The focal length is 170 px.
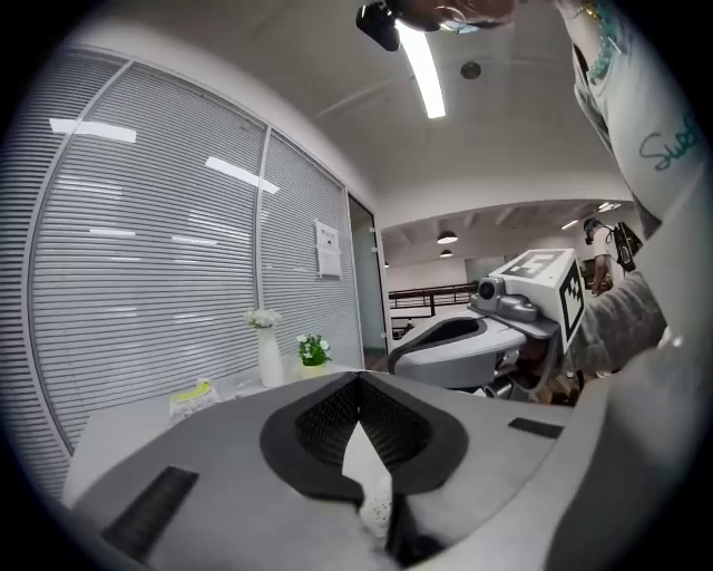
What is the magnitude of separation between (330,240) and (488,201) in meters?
2.466

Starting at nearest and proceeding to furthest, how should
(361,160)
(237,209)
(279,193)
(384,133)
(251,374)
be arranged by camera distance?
(251,374) < (237,209) < (279,193) < (384,133) < (361,160)

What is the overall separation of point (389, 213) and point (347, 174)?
107.8 cm

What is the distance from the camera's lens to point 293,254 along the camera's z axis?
3.879 feet

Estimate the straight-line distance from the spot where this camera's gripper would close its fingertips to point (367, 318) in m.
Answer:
2.629

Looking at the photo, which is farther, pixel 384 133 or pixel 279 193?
pixel 384 133

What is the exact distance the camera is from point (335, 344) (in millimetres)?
1500

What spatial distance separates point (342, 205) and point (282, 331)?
1572 mm

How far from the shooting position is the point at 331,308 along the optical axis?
150.5 centimetres

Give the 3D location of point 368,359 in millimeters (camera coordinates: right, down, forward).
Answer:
(177, 1217, 2628)

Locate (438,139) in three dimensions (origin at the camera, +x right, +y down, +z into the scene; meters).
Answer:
(1.438, -2.600, 2.242)

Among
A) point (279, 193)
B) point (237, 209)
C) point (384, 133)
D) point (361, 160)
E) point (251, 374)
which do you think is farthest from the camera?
point (361, 160)

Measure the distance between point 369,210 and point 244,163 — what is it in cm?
208.0

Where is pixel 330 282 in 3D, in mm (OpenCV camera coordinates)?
(-251, -31, 1536)

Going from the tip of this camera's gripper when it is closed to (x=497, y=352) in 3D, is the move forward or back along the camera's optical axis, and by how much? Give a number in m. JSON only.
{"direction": "back", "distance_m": 0.023}

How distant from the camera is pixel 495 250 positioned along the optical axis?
156.87 inches

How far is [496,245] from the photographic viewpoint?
12.984ft

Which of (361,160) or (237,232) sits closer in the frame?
(237,232)

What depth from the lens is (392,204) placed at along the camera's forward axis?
9.187ft

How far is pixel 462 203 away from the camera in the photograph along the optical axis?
2.224m

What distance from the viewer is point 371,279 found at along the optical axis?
2748mm

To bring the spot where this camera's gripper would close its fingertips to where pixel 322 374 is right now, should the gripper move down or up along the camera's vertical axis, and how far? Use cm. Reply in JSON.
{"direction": "down", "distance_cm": 28.8}

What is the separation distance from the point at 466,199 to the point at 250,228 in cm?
288.0

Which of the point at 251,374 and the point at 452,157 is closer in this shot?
the point at 251,374

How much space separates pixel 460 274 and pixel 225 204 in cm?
553.2

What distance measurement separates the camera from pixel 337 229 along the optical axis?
5.697 feet

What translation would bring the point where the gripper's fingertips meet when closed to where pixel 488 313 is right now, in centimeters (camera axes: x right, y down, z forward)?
(11.8, -2.7, 2.6)
